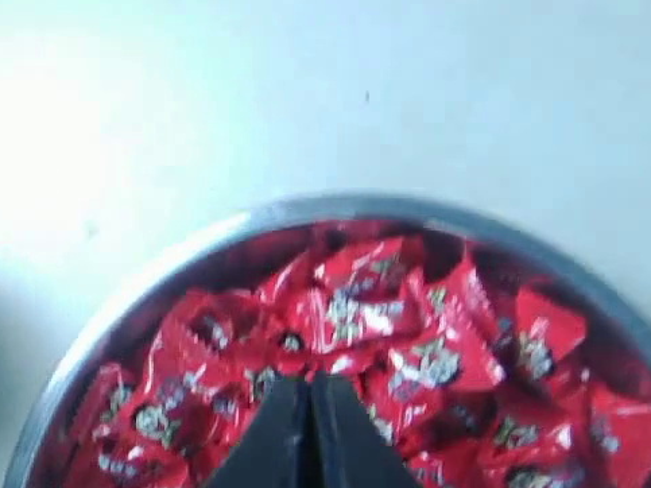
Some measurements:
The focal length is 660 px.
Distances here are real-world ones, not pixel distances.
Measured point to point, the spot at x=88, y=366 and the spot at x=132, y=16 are 5.9 inches apart.
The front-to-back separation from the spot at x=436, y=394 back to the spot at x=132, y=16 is 3.4 inches.
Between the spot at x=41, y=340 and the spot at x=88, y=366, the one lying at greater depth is the spot at x=41, y=340.
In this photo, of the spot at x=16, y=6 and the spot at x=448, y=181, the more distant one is the spot at x=16, y=6.
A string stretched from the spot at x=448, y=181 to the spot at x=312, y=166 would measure 2.1 inches.
